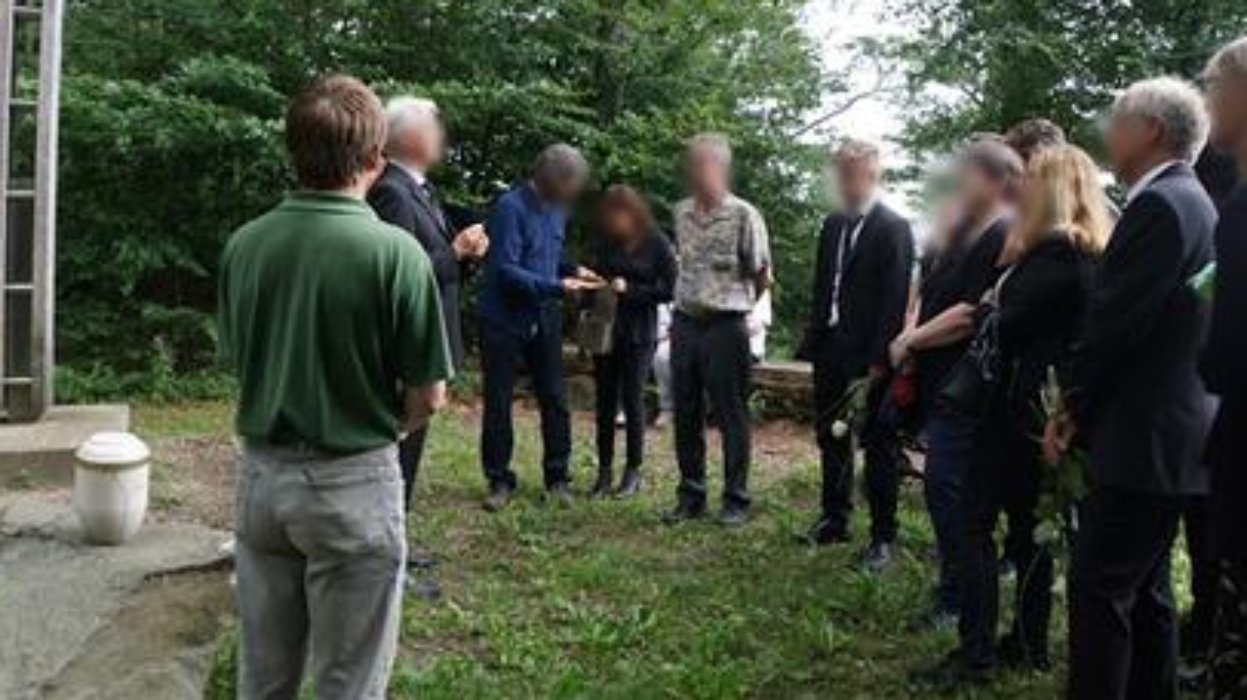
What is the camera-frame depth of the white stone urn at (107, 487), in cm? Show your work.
Edges: (112, 430), (112, 545)
Actual size across the line of sight ≈ 40.3 cm
Size in the image = 545 − 430 = 115 px
Focal length ≈ 1220 px
Depth = focal length × actual size / size in the image = 1220 × 40.3 / 115 = 427.5 cm
